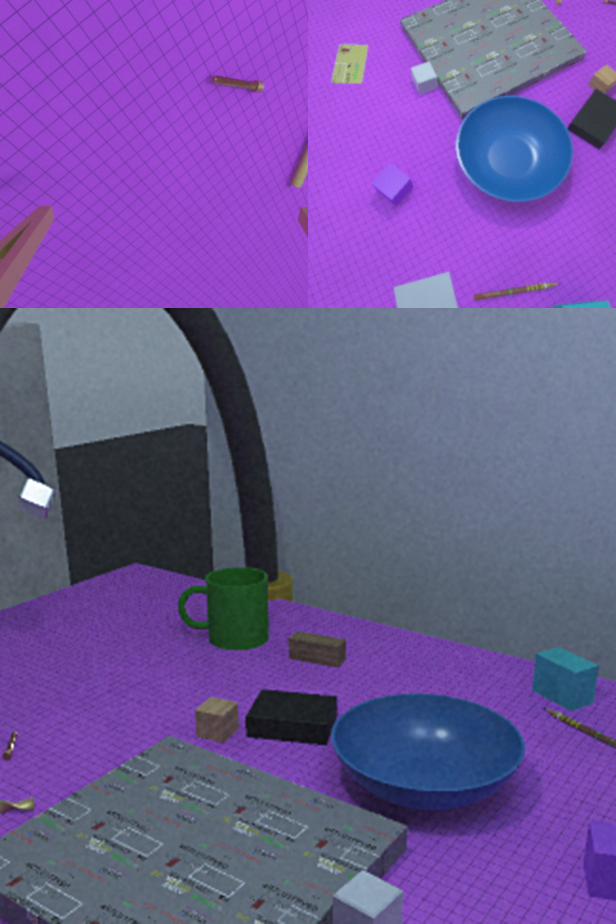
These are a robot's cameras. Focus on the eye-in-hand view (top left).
the bolt fingertip range	154 mm
